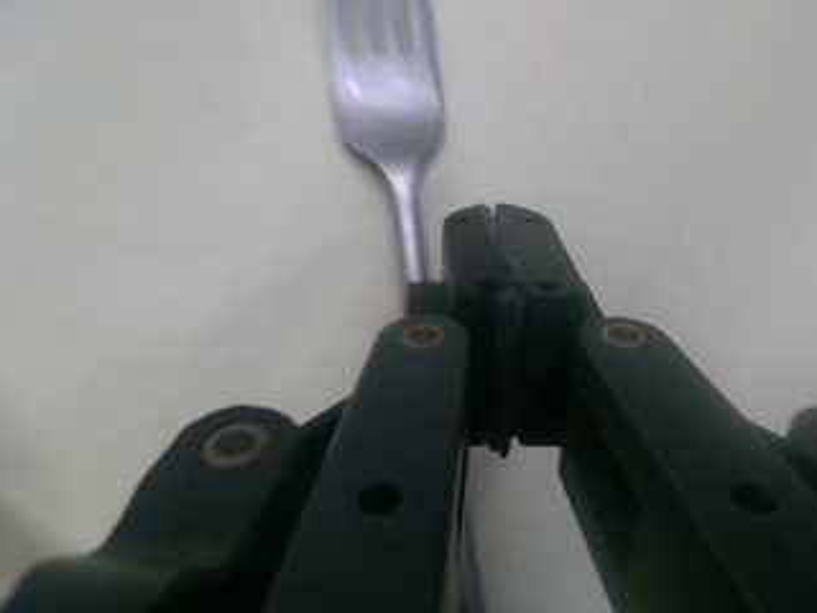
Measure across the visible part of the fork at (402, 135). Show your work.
Actual size ≈ 2.2 cm
Opposite edges: (346, 144), (445, 130)
Size in the image = √((445 - 346)² + (144 - 130)²) = 100 px
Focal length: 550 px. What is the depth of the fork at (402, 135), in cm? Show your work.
Depth = focal length × actual size / size in the image = 550 × 2.2 / 100 = 12.1 cm
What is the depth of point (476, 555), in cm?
12.0
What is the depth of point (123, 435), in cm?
10.8
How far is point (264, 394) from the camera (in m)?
0.114
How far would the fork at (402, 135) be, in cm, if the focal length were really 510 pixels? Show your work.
Depth = focal length × actual size / size in the image = 510 × 2.2 / 100 = 11.2 cm
